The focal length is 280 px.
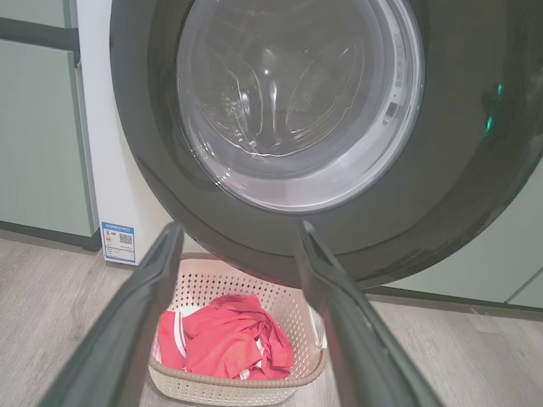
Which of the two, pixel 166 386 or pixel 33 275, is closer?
pixel 166 386

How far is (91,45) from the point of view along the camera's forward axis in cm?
38.4

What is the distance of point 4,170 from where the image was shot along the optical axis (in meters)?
0.501

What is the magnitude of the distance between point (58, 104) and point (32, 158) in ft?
0.453

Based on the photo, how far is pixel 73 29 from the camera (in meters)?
0.390

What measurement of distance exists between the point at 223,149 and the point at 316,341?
0.376 metres

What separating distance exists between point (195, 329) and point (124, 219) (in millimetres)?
274

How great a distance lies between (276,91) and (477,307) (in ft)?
3.073

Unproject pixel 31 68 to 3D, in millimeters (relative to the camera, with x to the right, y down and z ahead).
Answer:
(-386, -220, 409)

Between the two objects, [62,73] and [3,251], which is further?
[3,251]

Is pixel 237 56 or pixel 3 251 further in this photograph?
pixel 3 251

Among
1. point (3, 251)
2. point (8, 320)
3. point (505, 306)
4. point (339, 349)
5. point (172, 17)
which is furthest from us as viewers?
point (505, 306)

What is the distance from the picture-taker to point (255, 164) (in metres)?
0.525

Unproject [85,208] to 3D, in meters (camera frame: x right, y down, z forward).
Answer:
(-0.398, 0.009, 0.558)

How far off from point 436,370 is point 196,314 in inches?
23.11

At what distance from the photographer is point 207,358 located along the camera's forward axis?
0.447 meters

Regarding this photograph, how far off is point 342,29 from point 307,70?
0.075 m

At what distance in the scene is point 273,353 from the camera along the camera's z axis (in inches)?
20.25

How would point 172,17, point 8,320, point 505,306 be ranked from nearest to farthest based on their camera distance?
point 172,17 → point 8,320 → point 505,306

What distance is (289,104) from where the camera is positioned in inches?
19.03

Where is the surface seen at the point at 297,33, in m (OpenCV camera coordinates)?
(0.037, -0.248, 0.414)

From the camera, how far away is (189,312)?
58.1cm

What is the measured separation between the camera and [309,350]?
48.8cm
